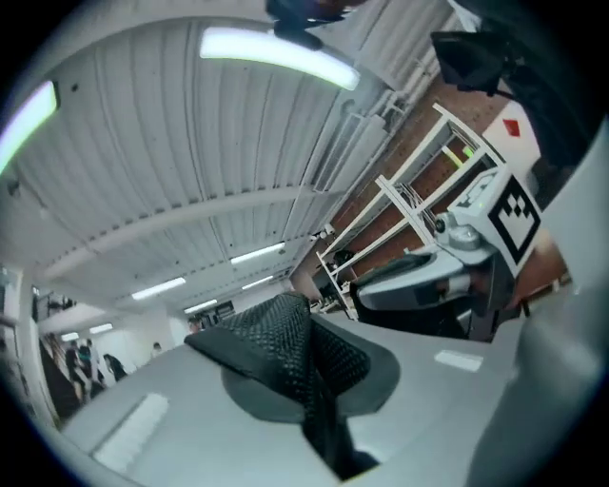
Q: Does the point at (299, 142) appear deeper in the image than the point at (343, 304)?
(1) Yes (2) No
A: 2
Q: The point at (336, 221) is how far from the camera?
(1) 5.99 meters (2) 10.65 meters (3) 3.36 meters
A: 3
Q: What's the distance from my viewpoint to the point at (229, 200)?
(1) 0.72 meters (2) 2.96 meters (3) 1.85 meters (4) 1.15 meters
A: 3
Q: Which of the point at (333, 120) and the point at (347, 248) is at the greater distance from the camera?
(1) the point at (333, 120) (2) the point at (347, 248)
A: 2
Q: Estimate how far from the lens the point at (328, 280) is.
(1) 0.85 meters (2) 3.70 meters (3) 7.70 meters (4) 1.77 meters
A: 2
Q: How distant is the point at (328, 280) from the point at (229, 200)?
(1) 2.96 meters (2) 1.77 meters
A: 1
